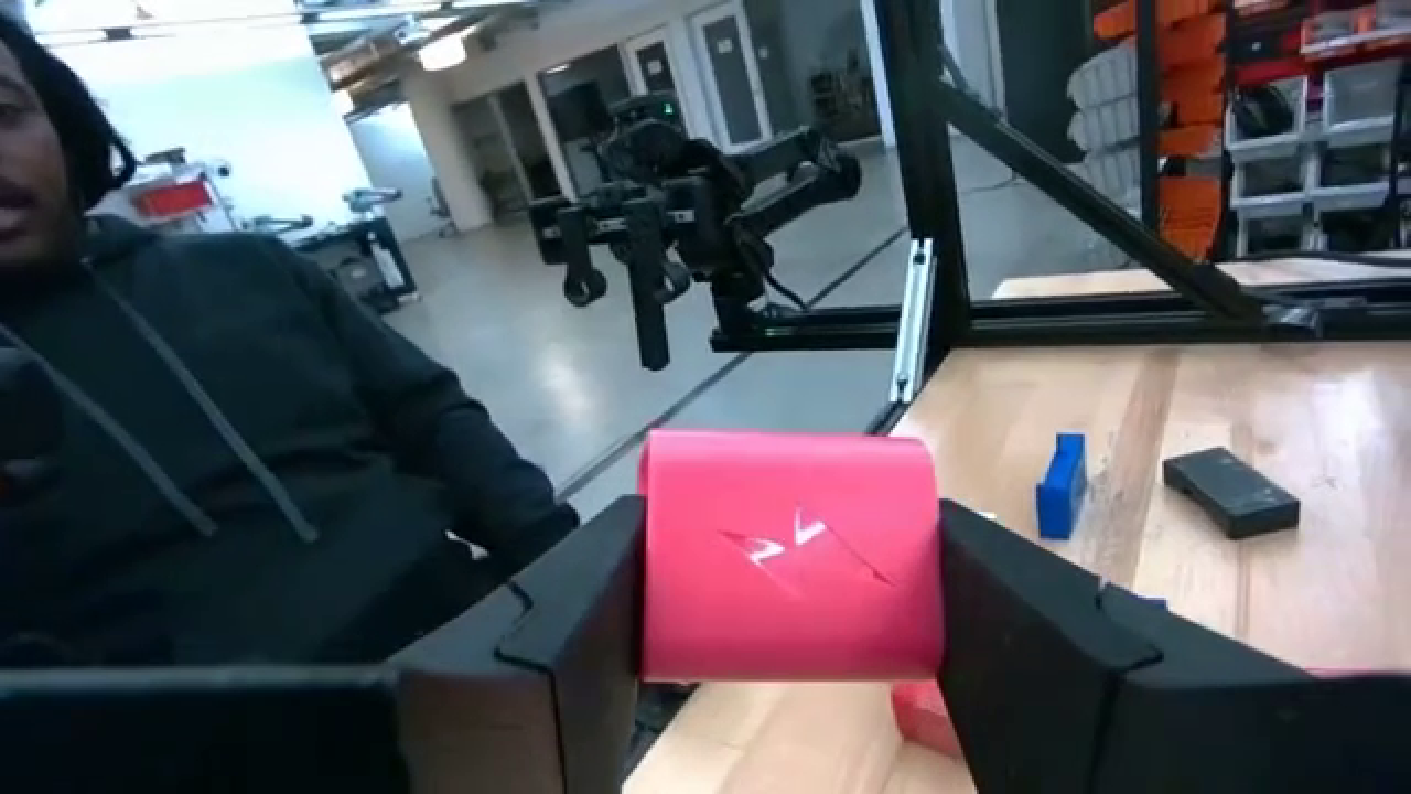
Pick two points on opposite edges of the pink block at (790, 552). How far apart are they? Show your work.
Physical span ≈ 3.2 cm
Opposite edges: (790, 436), (792, 679)
Span in pixels = √((792 - 790)² + (679 - 436)²) = 243 px
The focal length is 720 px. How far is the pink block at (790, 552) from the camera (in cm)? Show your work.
Depth = focal length × physical span / span in pixels = 720 × 3.2 / 243 = 9.5 cm
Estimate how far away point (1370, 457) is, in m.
0.391
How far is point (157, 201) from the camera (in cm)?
438.7
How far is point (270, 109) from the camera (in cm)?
475.3
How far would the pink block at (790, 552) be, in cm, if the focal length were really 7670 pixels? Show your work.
Depth = focal length × physical span / span in pixels = 7670 × 3.2 / 243 = 101.0 cm
